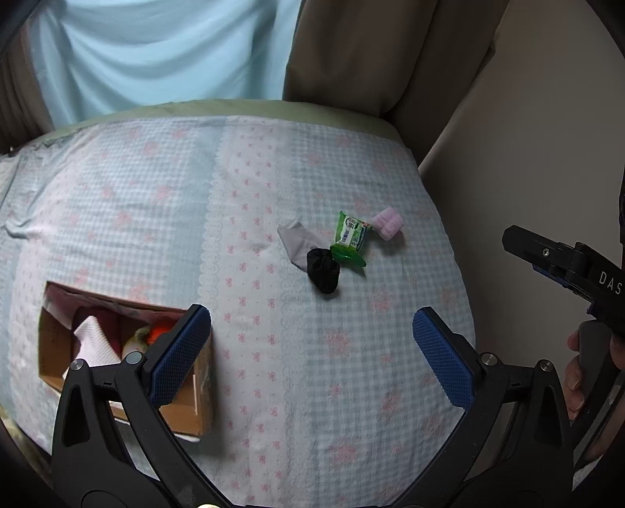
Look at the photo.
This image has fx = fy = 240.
- Tell me the distance from the camera to the bed at column 274, row 391. A rough figure will do.
- Around 32 centimetres.
- The surface at column 226, row 310 further away than the surface at column 388, row 131? Return a boolean.
- False
- What is the Euclidean distance between the bed at column 274, row 391 and the surface at column 388, row 131? A rough figure will do.
- ~76 centimetres
- For this image, determine the depth of the surface at column 209, row 304. A rough figure will do.
- Its depth is about 37 centimetres.
- How far does the camera sit from the surface at column 385, row 410? A rough figure will do.
- The camera is 32 centimetres from the surface at column 385, row 410.
